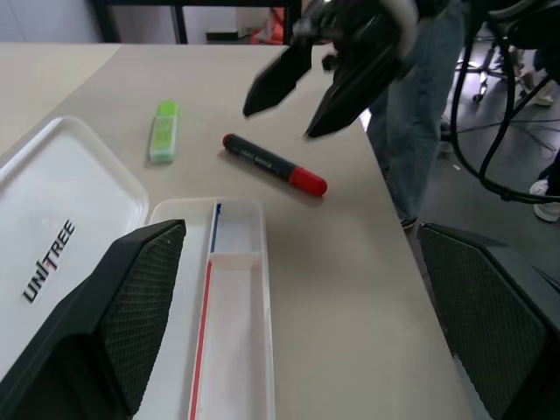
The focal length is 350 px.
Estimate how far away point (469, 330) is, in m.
0.077
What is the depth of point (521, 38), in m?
0.267
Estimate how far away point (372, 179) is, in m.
0.332
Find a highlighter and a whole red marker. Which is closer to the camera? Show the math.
Highlighter: pixel (164, 131), depth ≈ 36.4 cm
Whole red marker: pixel (274, 164), depth ≈ 31.8 cm
Depths: 31.8 < 36.4
Answer: whole red marker
